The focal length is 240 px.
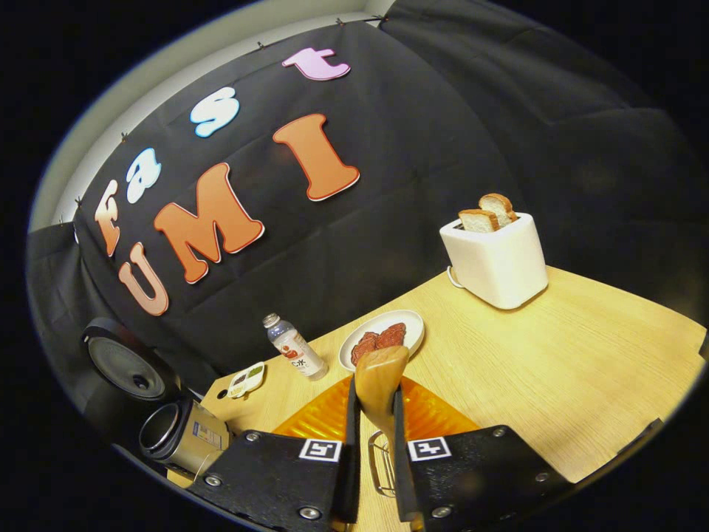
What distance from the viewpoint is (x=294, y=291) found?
71.6 centimetres

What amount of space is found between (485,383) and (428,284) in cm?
42.8

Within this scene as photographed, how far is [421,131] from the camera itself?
60.3cm

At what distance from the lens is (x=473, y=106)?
544 millimetres

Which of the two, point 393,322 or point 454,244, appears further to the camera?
point 393,322

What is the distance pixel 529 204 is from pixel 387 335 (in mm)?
658

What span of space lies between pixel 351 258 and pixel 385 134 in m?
0.44

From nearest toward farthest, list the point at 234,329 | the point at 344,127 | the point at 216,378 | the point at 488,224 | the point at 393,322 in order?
1. the point at 488,224
2. the point at 393,322
3. the point at 344,127
4. the point at 234,329
5. the point at 216,378

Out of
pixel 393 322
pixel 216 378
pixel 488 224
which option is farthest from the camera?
pixel 216 378

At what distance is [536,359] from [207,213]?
88.6 cm

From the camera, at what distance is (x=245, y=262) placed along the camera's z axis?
68.4 cm

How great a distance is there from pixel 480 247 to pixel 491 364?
0.664 feet

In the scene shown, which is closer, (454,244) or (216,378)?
(454,244)

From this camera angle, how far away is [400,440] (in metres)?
0.07

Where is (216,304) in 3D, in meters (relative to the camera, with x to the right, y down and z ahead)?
(-0.481, 0.148, 0.712)

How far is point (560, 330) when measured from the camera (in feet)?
0.77

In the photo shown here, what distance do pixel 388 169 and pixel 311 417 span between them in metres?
0.69

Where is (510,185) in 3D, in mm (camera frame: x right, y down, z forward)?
(533, -325, 643)

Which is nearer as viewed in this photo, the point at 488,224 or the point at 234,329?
the point at 488,224

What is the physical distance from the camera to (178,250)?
0.65 metres

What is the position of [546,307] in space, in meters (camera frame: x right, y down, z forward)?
(0.321, 0.077, 0.294)

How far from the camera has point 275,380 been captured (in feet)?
1.83

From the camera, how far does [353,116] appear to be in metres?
0.59
